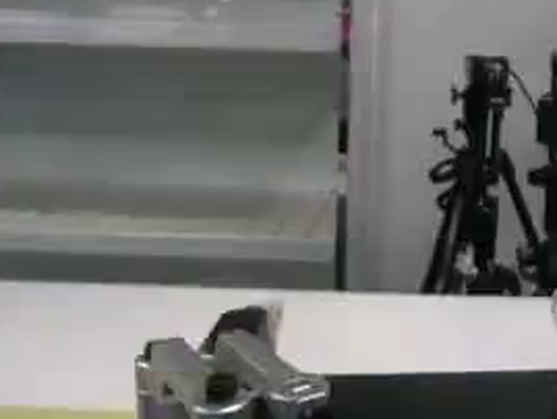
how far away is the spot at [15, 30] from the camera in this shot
1.3 m

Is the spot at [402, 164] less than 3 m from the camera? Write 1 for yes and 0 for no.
1

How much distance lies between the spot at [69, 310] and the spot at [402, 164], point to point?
1.1 m

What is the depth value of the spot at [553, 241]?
1.2 m

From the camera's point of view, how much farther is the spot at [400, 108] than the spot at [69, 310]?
0.9 m

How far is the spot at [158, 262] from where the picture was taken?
1.6 m

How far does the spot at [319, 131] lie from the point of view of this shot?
1.5 m

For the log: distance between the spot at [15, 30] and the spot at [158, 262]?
0.6 m

